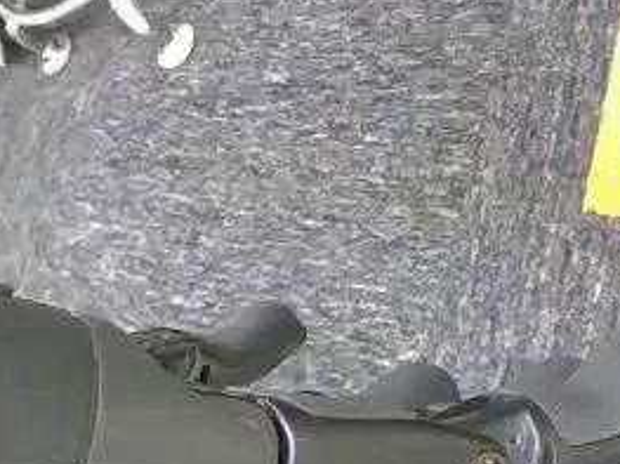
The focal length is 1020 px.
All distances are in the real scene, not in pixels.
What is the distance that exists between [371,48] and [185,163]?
0.195 m

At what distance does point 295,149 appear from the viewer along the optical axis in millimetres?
787

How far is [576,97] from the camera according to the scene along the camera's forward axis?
0.640m

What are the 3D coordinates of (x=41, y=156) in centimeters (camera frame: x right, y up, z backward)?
(-25.0, 7.4, -98.6)

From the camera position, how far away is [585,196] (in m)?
0.621

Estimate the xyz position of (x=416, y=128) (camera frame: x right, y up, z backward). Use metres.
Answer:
(0.076, 0.074, -0.717)

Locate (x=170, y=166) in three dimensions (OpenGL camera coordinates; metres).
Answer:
(-0.114, 0.057, -0.871)

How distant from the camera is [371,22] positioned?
0.768 m

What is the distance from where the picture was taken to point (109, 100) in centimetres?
94.3

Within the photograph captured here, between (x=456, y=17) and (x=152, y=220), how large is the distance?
1.032ft

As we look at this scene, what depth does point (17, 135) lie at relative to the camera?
102.2 centimetres

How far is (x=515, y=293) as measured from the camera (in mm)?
637

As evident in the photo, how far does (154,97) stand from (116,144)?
0.055 metres

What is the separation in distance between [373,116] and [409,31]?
0.068 m

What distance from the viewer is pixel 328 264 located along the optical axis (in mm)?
740

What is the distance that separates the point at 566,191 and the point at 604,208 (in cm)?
2.9

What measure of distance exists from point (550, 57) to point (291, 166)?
224 mm

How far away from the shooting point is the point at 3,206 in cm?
100.6
